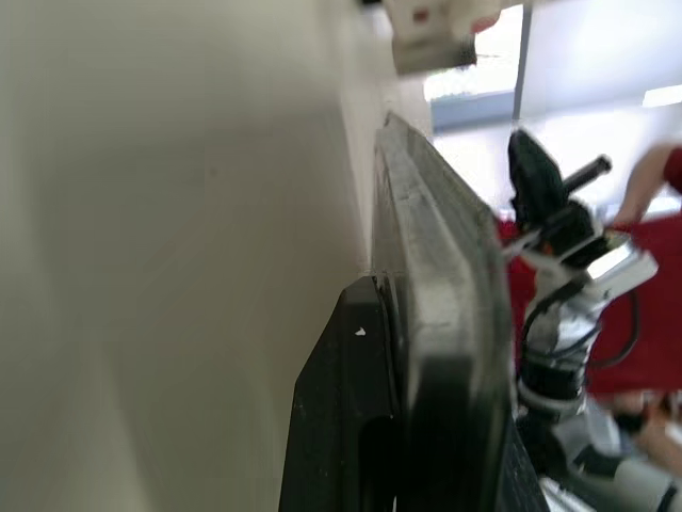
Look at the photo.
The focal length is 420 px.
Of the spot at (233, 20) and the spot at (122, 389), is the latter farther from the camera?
no
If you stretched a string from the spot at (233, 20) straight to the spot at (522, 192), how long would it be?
9.4 in
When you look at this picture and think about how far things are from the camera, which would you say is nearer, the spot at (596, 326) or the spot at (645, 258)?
the spot at (645, 258)
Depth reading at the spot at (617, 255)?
11.8 in
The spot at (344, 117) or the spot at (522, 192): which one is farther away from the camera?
the spot at (522, 192)
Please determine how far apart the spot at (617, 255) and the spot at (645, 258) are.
0.9 in
